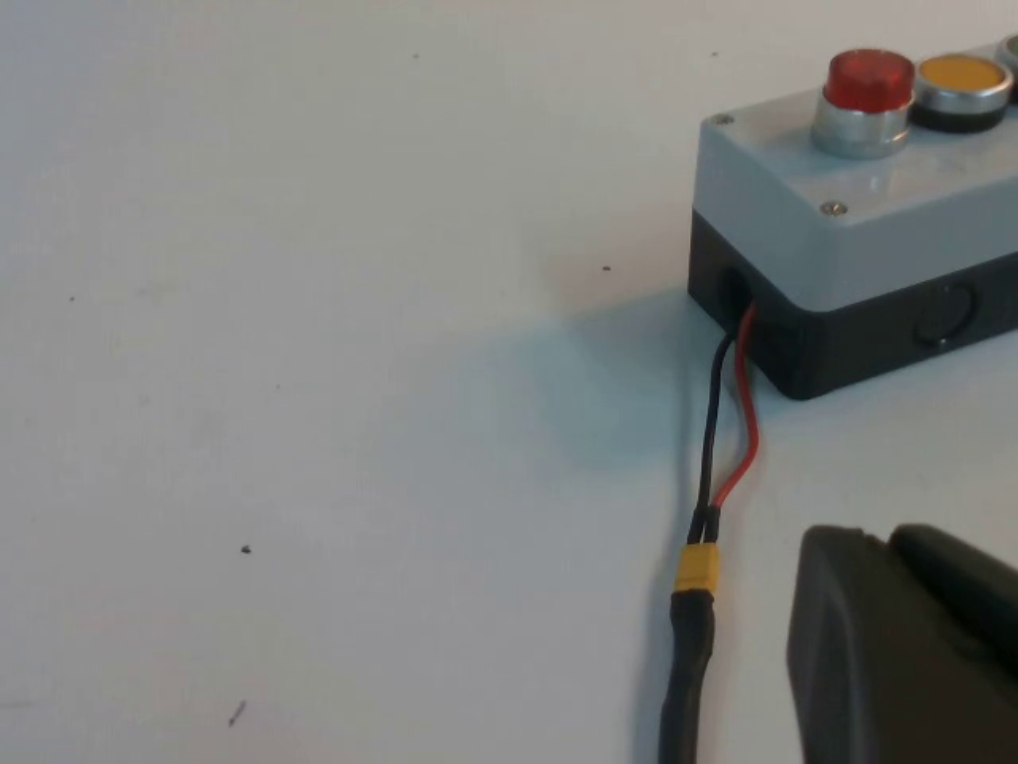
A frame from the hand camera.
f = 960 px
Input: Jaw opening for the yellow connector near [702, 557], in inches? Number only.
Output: 0.4
